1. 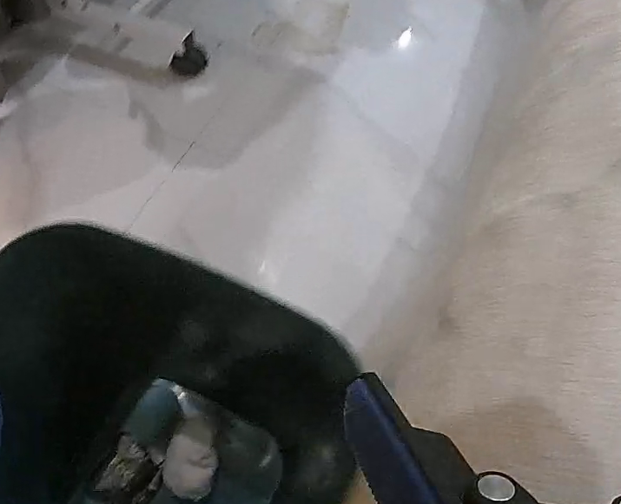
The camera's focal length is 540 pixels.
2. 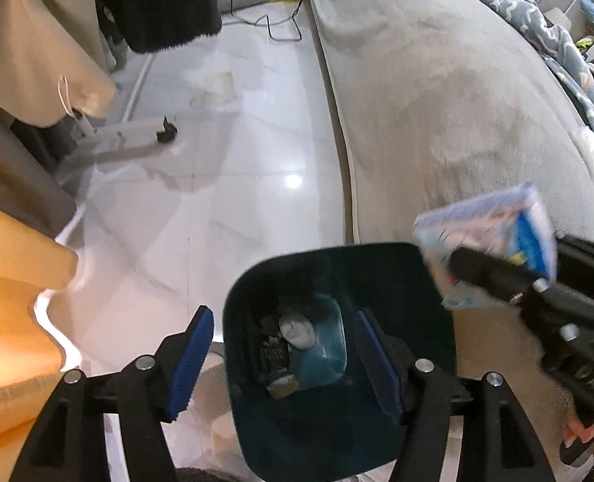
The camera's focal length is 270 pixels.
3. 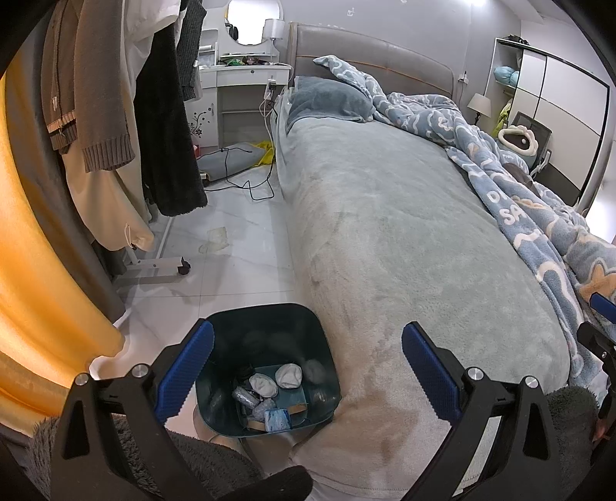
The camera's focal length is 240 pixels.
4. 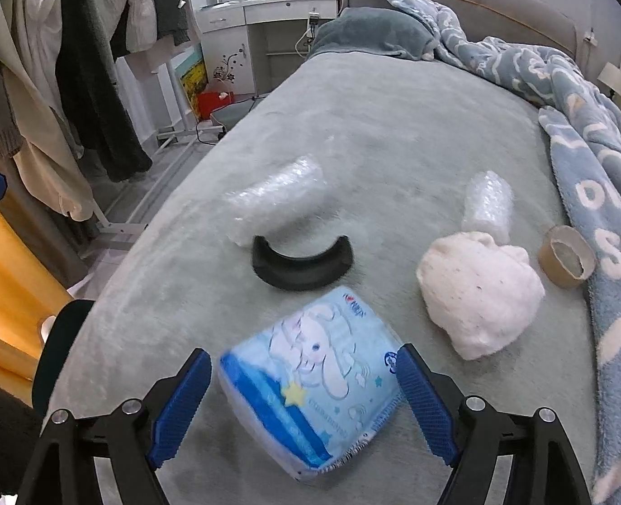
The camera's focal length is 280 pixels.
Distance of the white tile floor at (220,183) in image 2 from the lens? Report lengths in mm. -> 530
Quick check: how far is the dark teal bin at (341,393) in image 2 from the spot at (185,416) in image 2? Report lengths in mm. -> 300
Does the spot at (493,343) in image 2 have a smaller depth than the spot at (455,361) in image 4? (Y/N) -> N
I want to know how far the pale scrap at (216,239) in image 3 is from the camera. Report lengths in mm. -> 934
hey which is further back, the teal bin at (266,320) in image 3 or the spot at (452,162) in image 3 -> spot at (452,162) in image 3
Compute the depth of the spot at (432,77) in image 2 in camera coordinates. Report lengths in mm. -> 245
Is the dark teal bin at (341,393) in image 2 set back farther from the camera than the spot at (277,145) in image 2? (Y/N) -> N
